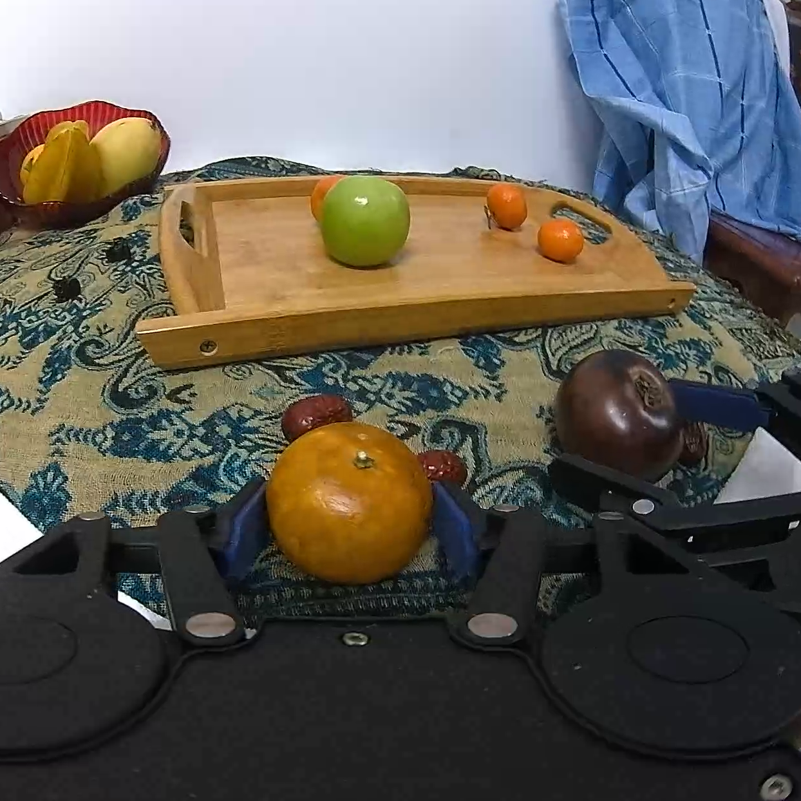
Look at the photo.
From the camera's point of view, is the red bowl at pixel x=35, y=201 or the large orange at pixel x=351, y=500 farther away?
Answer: red bowl
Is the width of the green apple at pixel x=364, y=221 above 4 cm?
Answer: yes
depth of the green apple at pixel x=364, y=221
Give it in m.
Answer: 0.284
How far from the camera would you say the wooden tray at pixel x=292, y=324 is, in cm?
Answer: 22.5
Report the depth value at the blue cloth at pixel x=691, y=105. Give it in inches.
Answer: 23.2
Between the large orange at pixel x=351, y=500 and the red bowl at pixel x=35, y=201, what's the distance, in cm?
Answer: 46.4
